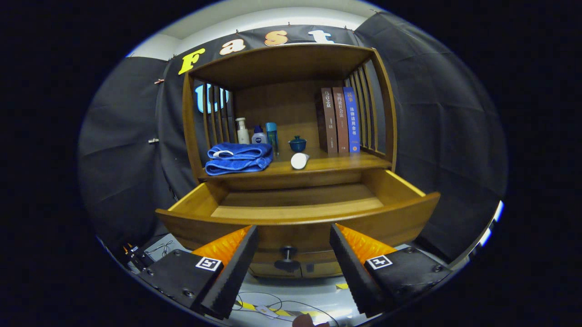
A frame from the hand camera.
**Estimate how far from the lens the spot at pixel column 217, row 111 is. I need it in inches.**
Looks like 18.8 inches.

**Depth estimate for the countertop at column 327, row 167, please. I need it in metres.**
The camera is 0.358 metres from the countertop at column 327, row 167.

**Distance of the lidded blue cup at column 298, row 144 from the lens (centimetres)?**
54.5 centimetres or so.

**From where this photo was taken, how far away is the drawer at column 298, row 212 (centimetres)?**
Approximately 35.2 centimetres.

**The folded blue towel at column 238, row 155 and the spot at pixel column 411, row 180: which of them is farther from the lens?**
The spot at pixel column 411, row 180, it's more distant.

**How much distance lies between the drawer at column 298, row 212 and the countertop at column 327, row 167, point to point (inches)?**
Just about 5.7 inches.

